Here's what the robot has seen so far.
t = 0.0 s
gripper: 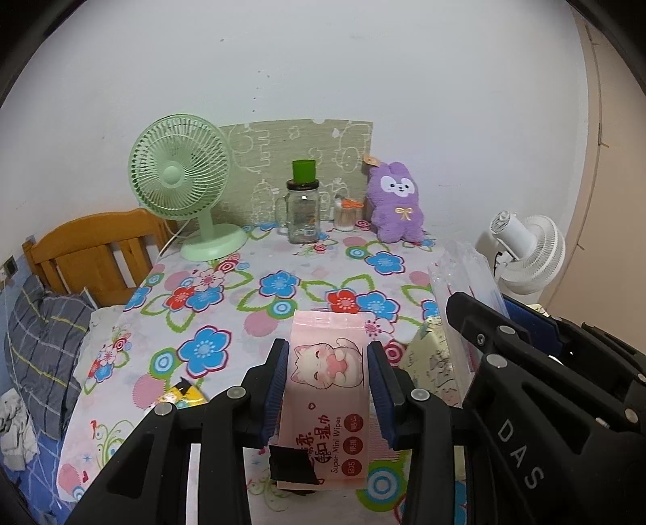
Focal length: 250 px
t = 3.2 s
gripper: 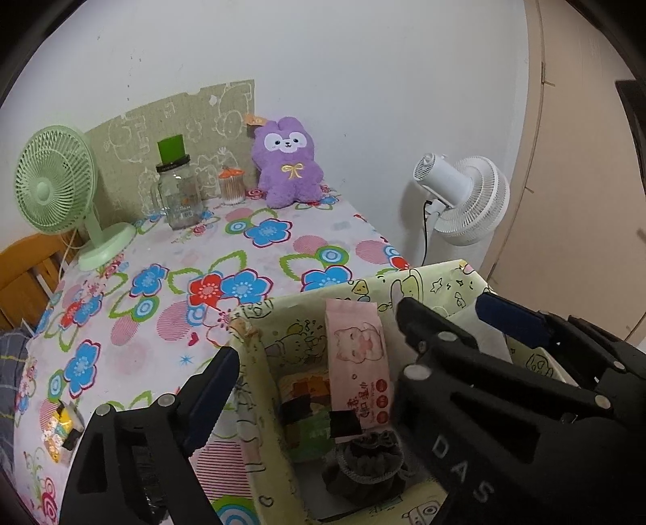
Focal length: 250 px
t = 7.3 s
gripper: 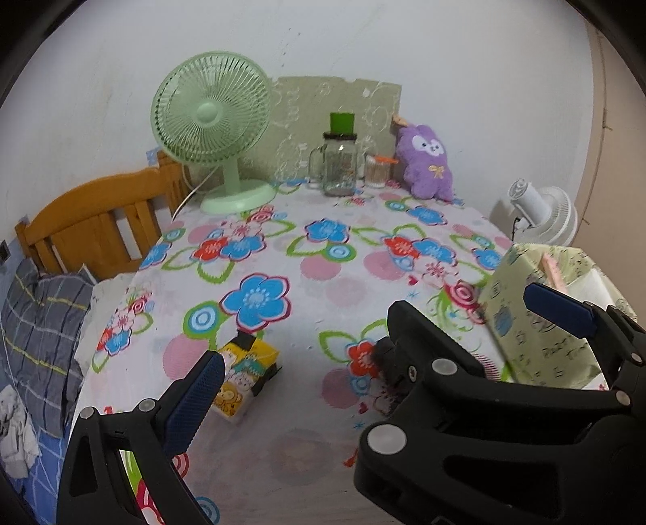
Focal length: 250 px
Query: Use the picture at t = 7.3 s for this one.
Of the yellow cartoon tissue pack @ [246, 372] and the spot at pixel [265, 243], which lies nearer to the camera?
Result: The yellow cartoon tissue pack @ [246, 372]
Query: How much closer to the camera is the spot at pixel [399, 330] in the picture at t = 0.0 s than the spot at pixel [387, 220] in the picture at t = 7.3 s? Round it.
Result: 9 cm
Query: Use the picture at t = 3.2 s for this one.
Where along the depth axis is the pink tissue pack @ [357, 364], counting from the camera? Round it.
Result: About 15 cm
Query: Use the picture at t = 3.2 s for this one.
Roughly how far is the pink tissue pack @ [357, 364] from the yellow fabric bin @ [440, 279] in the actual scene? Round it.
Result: About 10 cm
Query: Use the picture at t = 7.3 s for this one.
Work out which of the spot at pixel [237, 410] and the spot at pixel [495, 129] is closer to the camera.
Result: The spot at pixel [237, 410]
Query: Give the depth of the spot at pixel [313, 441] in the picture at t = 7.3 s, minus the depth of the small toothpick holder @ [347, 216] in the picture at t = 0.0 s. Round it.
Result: -44 cm
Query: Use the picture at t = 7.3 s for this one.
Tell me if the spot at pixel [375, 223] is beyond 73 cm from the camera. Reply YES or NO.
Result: NO
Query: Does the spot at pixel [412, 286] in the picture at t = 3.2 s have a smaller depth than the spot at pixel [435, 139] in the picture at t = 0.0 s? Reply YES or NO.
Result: YES
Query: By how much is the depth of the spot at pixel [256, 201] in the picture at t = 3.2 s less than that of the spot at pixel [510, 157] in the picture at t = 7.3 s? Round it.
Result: 10 cm
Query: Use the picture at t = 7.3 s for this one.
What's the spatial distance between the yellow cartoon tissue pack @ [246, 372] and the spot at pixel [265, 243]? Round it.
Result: About 23 cm
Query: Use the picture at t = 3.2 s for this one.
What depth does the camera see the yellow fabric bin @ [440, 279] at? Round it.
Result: About 19 cm
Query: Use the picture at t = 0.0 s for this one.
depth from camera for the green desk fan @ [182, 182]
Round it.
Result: About 37 cm
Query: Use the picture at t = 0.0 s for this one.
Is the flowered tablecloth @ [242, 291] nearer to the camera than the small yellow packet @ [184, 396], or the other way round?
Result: The small yellow packet
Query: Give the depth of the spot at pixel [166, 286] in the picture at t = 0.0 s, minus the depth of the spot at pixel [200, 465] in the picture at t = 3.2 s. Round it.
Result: 28 cm
